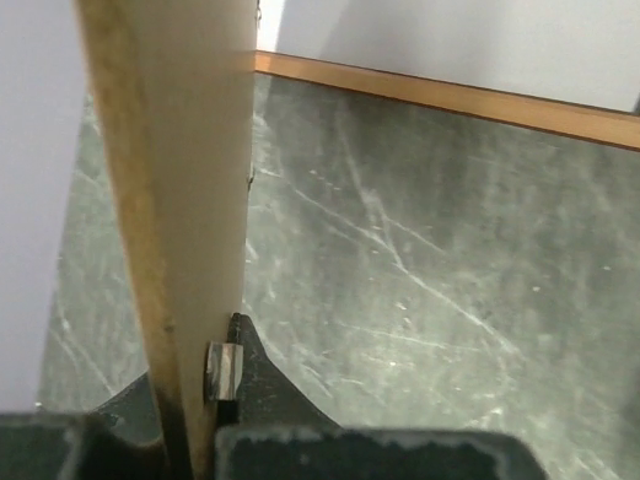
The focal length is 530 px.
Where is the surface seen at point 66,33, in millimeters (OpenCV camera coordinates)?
(-322, -264, 644)

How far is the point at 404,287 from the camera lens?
44.3cm

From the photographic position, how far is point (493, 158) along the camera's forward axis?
0.414m

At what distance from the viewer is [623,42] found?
37.6 cm

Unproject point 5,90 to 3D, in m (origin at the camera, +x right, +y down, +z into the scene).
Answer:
(-0.377, -0.181, 0.595)

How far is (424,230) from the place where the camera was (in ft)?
1.432

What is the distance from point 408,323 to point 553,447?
0.131 m

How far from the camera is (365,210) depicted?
18.28 inches

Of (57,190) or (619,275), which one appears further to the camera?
(57,190)

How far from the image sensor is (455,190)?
0.427 m

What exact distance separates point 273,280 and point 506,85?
0.841 feet

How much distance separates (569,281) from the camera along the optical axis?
38.5 centimetres

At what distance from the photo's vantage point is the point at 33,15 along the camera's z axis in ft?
1.981

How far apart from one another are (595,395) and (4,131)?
0.656 metres

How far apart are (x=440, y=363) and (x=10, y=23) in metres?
0.596

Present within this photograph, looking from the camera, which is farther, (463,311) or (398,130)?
(398,130)

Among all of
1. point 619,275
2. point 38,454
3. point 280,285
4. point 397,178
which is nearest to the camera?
point 38,454

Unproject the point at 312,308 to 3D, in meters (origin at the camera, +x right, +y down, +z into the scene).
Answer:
(-0.008, 0.063, 0.487)

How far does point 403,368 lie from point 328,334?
0.240ft

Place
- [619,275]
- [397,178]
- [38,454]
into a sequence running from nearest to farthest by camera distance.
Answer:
[38,454], [619,275], [397,178]

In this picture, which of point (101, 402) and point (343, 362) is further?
point (101, 402)

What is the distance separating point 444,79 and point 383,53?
6.0 centimetres

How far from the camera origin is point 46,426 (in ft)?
0.102
